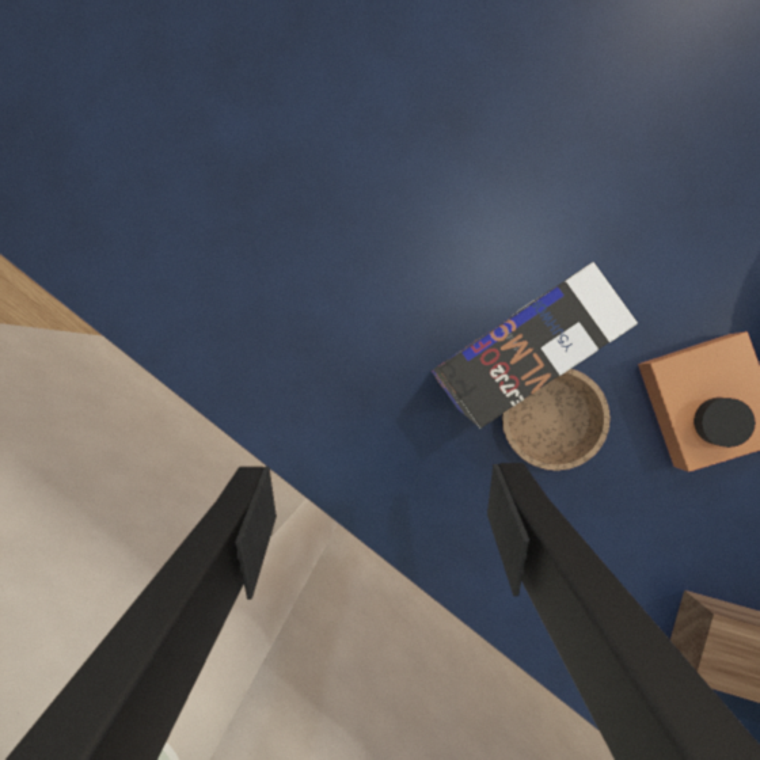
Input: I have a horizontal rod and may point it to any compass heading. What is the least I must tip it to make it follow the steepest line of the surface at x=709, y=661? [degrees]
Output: 1 degree
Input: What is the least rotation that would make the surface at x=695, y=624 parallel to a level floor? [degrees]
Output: 90 degrees
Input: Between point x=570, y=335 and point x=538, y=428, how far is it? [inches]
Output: 5 in
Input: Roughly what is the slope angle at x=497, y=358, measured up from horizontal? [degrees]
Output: 0 degrees
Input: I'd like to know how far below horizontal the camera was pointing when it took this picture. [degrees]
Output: 85 degrees
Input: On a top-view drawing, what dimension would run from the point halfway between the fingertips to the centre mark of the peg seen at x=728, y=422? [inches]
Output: 8 in
